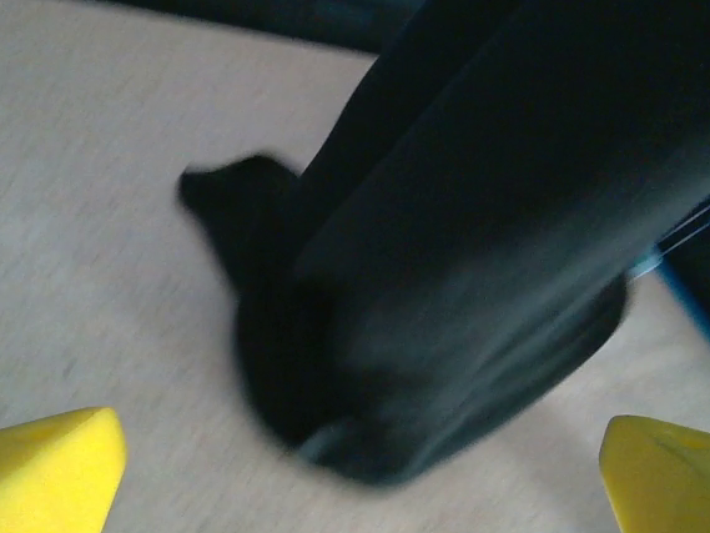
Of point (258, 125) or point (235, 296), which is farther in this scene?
point (258, 125)

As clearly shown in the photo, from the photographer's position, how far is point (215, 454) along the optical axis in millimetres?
301

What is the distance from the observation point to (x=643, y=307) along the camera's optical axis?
0.603 meters

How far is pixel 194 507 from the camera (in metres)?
0.279

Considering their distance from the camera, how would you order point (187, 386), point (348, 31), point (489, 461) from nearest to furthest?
point (187, 386) < point (489, 461) < point (348, 31)

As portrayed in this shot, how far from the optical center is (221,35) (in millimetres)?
560

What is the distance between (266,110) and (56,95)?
193mm

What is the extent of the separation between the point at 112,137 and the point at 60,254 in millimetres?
126

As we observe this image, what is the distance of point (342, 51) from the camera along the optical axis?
65.7 cm

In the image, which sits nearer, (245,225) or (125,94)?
(245,225)

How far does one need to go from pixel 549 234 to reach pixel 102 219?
12.72 inches

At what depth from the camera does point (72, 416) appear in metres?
0.085

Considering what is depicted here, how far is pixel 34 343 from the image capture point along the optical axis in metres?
0.293

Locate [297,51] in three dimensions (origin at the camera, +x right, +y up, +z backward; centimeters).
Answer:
(-7.3, 27.1, -60.9)

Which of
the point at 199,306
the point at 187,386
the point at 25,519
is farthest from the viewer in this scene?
the point at 199,306

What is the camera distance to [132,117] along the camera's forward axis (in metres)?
0.431

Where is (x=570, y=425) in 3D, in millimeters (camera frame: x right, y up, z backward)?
(196, -144, -439)

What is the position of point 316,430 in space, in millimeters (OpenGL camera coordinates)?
(-24, -102, -304)

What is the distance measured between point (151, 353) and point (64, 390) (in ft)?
0.175

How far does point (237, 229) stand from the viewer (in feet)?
1.317

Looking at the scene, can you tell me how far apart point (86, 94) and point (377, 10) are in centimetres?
40.0

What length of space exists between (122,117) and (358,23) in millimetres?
370

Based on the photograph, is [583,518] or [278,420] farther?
[583,518]
